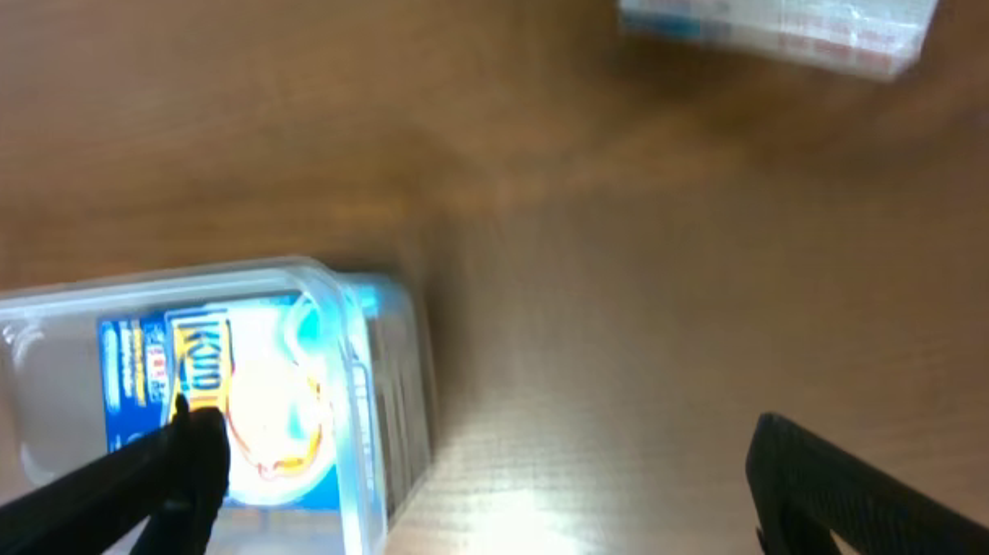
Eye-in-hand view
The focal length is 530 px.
forward distance from the gripper tips along the gripper's axis to the container @ x=281, y=338: 5 inches
the container @ x=281, y=338 horizontal side vs hand: left
